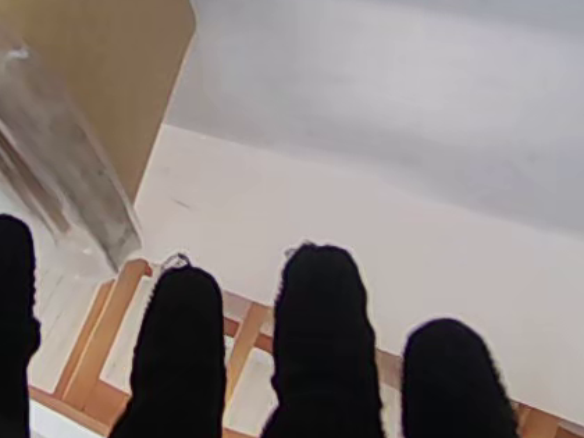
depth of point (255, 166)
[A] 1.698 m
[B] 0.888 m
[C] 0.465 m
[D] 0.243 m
[D]
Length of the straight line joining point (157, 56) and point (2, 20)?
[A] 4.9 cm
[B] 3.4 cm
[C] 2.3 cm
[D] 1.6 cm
[A]
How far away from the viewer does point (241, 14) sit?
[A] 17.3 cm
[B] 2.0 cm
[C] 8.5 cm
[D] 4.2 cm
[A]
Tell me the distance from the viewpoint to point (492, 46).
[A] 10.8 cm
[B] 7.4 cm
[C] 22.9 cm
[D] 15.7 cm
[D]
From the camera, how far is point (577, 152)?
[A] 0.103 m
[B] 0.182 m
[B]
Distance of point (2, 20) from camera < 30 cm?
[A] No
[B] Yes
[B]
